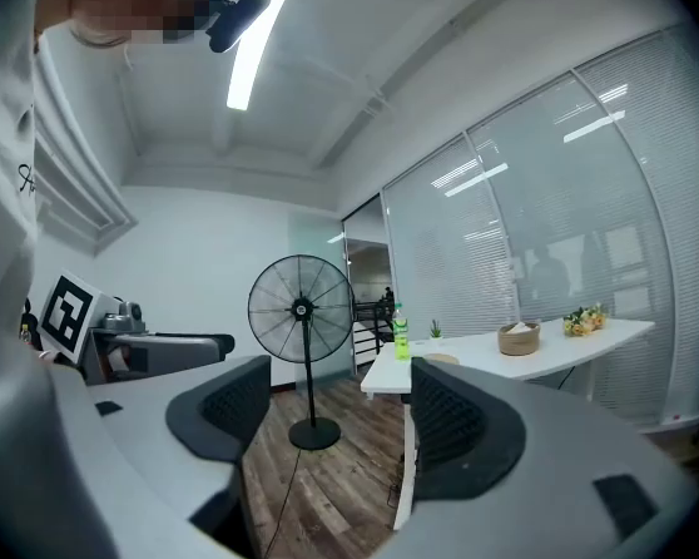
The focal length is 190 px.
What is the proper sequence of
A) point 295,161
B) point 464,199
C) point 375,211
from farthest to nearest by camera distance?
point 295,161 → point 375,211 → point 464,199

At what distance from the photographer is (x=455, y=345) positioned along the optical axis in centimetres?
85.1

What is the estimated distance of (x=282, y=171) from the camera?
249.0 centimetres

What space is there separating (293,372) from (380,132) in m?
3.30

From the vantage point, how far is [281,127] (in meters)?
2.07

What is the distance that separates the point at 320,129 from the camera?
2264mm

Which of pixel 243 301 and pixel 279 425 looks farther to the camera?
pixel 243 301

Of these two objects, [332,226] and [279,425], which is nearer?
[279,425]

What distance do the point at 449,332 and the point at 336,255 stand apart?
177.1 centimetres

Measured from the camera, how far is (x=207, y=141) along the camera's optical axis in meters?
1.83

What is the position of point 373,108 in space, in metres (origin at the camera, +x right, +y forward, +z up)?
(0.352, 1.879, 2.172)

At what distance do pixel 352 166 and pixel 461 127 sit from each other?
166.9 centimetres

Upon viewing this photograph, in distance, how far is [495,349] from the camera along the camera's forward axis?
0.67 m

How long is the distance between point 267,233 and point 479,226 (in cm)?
226.5

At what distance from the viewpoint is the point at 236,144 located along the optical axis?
2.12 m

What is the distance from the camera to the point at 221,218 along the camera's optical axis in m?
1.92

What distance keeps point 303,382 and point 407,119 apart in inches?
133.77

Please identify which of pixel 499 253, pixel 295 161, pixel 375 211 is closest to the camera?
pixel 499 253

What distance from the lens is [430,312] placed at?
1.68m

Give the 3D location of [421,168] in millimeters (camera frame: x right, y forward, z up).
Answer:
(739, 1663, 1096)

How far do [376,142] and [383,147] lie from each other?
7.67 inches

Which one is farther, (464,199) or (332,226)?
(332,226)

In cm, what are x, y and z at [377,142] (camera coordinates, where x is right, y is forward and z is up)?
(39.7, 212.0, 179.0)
